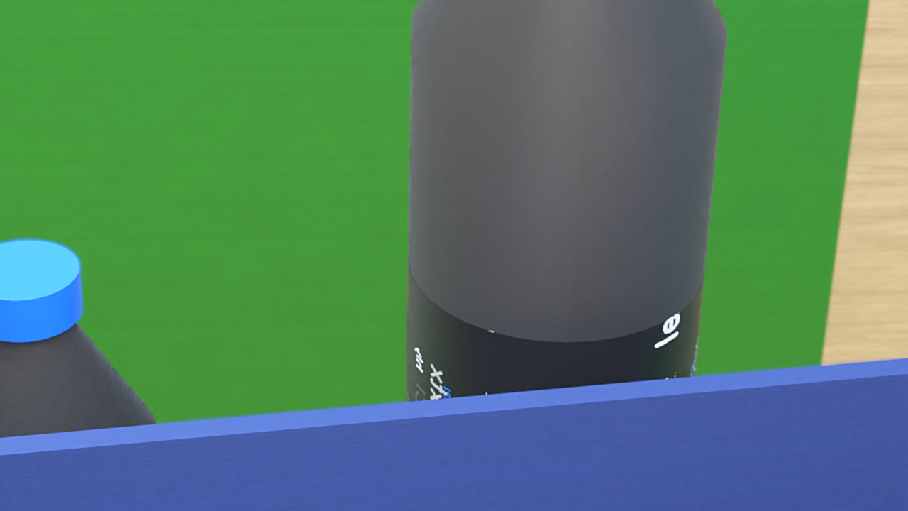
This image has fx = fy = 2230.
Relative to the camera, the spot at 707,368 sits at a depth of 194.2 cm.
The spot at 105,67 sits 174.7 cm from the camera.
The distance from the spot at 105,67 to the spot at 809,466 is 122.0 cm.
The camera sees the spot at 887,203 at a depth of 254.7 cm.
From the look of it, the spot at 408,261 is 66.0 cm from the camera.
